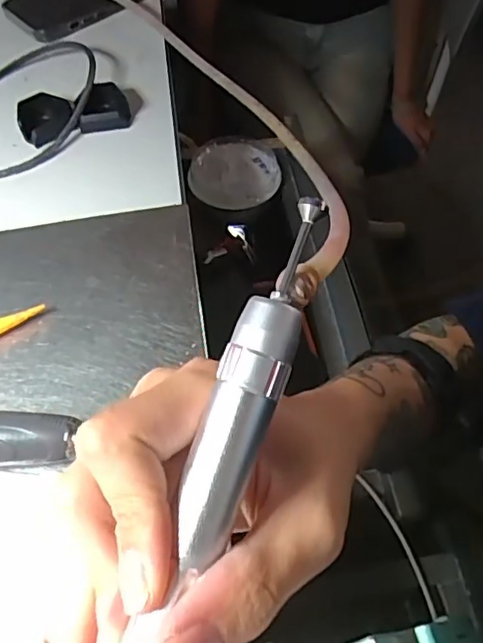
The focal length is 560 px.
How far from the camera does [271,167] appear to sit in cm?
52.3

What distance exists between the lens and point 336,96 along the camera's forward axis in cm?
87.3

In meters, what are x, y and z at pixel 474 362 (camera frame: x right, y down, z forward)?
(0.138, 0.023, 0.338)

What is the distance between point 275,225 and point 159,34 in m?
0.192

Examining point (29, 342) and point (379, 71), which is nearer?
point (29, 342)

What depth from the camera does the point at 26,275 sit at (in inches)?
13.02

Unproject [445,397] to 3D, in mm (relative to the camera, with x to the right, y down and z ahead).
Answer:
(108, 39, 302)

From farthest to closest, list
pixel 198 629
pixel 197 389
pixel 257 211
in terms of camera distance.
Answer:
pixel 257 211 → pixel 197 389 → pixel 198 629

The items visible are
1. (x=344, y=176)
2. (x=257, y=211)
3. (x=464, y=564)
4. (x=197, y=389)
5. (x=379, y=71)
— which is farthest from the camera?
(x=379, y=71)

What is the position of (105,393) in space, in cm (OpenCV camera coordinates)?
(-6.9, 3.5, 28.8)

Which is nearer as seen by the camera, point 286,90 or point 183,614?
point 183,614

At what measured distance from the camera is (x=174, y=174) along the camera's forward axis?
15.18 inches

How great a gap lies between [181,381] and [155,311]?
0.480ft

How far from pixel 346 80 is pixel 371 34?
11.9 centimetres

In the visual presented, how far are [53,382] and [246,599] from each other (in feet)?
0.581

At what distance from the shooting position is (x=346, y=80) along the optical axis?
87.3 cm

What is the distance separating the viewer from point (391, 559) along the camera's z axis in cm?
35.9

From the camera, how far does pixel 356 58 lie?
88.3 cm

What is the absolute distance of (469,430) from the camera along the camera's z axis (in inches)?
11.82

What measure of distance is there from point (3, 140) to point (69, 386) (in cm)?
22.8

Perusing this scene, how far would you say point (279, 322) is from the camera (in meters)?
0.156

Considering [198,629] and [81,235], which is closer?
[198,629]

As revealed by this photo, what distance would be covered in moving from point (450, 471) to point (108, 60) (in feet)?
1.327
